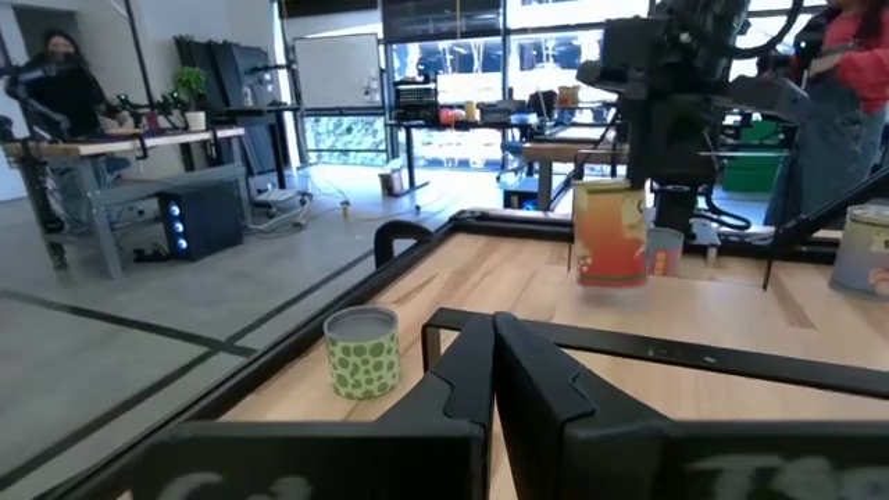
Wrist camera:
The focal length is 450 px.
the can @ (609,203) from gripper fingertips (inches): 13
